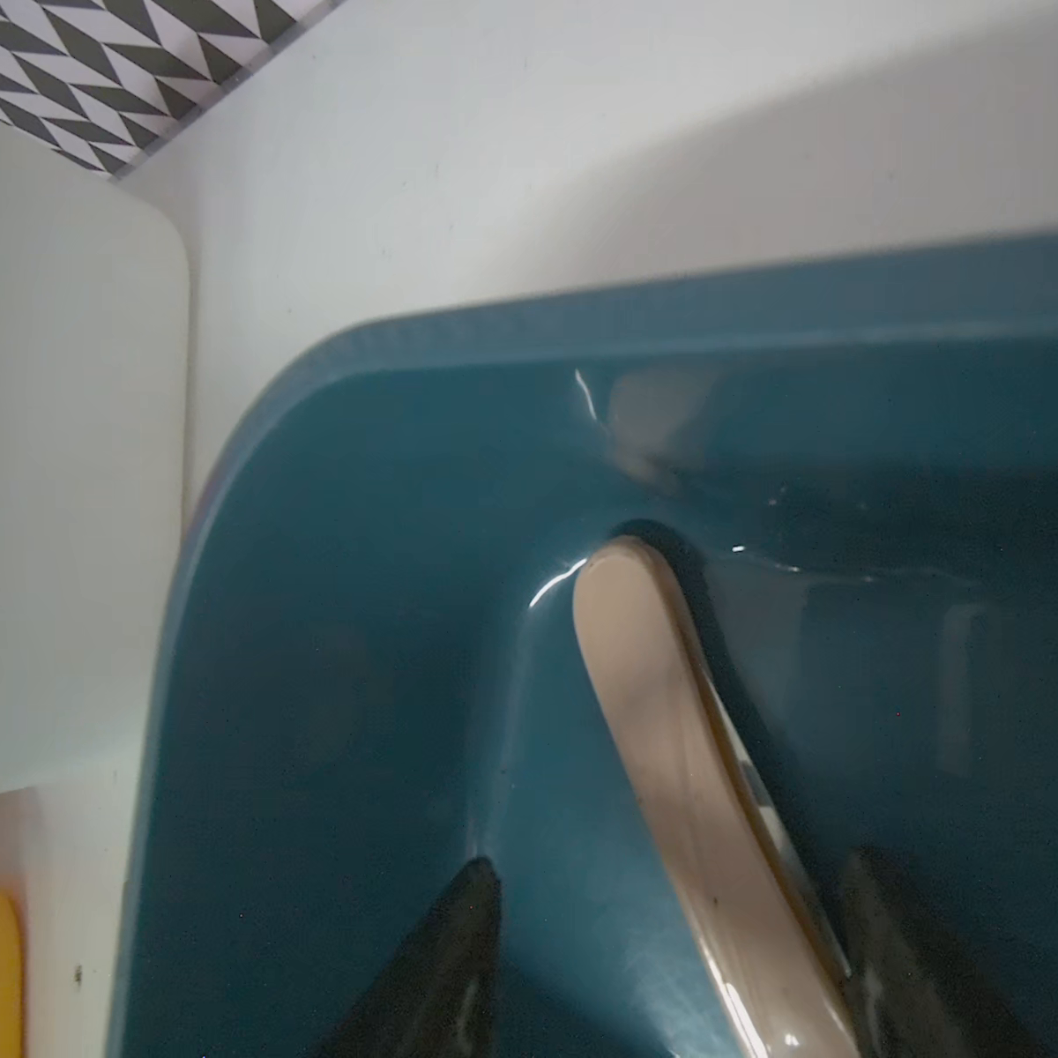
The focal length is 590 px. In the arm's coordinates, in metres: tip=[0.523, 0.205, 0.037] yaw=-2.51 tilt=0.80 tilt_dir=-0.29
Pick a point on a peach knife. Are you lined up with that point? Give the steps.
Peach knife: at (661, 732)
Spot straight below the gripper: (660, 875)
Offset right in the image ≈ 0.000 m
Offset up in the image ≈ 0.021 m
Image right, in the arm's axes = (cos(yaw), sin(yaw)) = (cos(-2.51), sin(-2.51)) = (-0.807, -0.590)
Image up, in the arm's axes = (-sin(yaw), cos(yaw)) = (0.590, -0.807)
Move = offset right * image right + offset up * image up = 0.000 * (-0.807, -0.590) + 0.021 * (0.590, -0.807) = (0.012, -0.017) m
Goal = tip + move = (0.523, 0.205) + (0.012, -0.017) = (0.535, 0.188) m
Distance to move = sqrt(0.012^2 + (-0.017)^2) = 0.021 m
Lined up (within 0.02 m)? 0.021 >= 0.02, so no
